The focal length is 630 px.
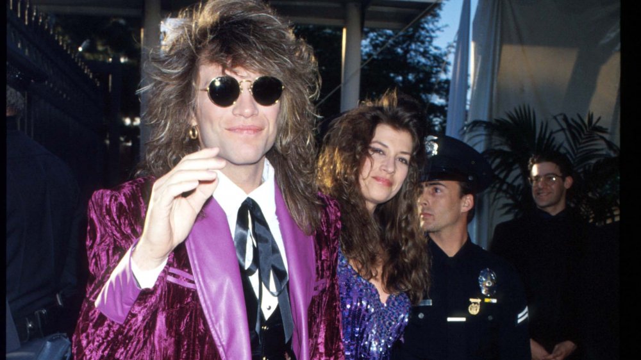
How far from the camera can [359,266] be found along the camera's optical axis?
271 centimetres

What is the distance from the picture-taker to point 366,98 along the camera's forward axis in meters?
3.44

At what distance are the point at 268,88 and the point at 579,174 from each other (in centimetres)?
498

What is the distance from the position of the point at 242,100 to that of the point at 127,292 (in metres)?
0.68

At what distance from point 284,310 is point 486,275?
1.62 metres

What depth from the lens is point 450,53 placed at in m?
6.62

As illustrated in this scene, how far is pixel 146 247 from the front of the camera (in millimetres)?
1653

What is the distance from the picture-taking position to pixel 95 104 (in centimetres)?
590

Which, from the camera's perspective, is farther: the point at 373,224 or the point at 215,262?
the point at 373,224

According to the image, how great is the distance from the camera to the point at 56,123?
14.6ft

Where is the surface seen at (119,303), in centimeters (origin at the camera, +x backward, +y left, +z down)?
(-169, 54, 33)

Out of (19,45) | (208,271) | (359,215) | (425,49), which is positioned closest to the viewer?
(208,271)

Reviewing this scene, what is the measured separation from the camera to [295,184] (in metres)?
2.35

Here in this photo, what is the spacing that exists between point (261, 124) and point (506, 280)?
1.92 meters

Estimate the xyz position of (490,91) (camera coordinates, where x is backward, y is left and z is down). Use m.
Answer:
(-6.41, -1.74, -0.91)

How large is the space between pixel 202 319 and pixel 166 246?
0.36 metres

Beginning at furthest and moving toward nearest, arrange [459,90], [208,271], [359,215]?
[459,90] → [359,215] → [208,271]

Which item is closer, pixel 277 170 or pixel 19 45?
pixel 277 170

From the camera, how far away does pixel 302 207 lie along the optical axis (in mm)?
2277

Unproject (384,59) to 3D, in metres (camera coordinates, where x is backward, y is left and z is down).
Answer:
(-27.42, -2.79, -5.28)

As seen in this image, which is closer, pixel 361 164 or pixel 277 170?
pixel 277 170

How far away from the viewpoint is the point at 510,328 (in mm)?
3234

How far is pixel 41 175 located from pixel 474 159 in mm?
2346
